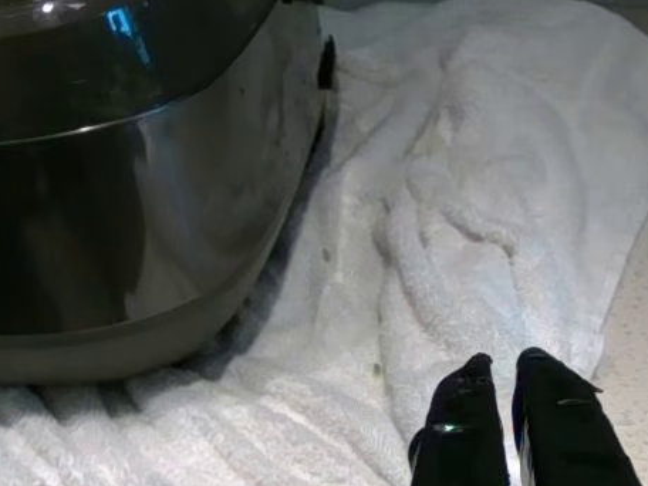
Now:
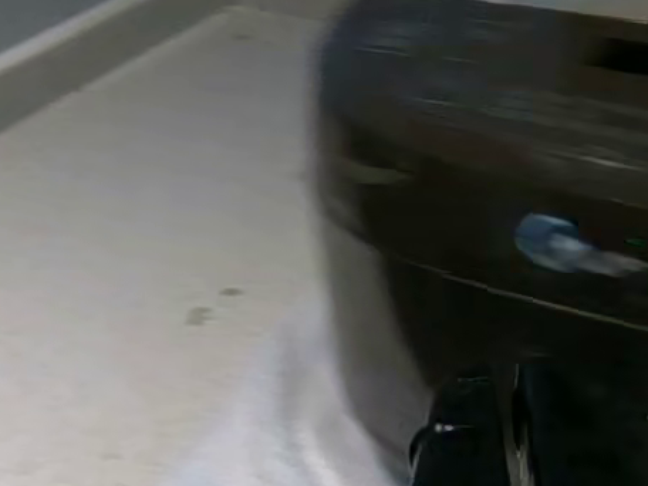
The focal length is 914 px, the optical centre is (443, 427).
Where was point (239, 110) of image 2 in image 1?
out of view
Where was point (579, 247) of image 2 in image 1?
out of view
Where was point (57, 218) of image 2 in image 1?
out of view
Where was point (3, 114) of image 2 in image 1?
out of view
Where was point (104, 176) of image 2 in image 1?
out of view
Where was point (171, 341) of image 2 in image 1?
out of view
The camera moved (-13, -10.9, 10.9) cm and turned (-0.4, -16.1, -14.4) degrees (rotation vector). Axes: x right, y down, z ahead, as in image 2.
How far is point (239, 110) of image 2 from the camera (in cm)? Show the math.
In image 1: out of view, so can't triangulate
Depth by eye ≈ 68.1 cm
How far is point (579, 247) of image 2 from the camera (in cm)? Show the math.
In image 1: out of view, so can't triangulate
Depth by eye ≈ 23.8 cm
